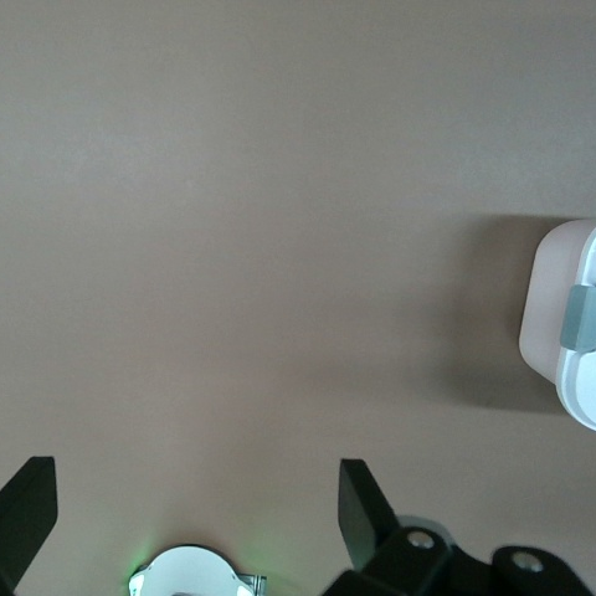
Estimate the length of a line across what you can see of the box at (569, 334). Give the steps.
Real size ≈ 21.6 cm
Endpoints: (569, 222), (569, 412)
Size in the image = 412 - 222 = 190 px
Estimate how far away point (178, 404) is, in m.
0.674
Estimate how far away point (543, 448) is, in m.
0.651
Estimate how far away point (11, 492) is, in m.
0.127
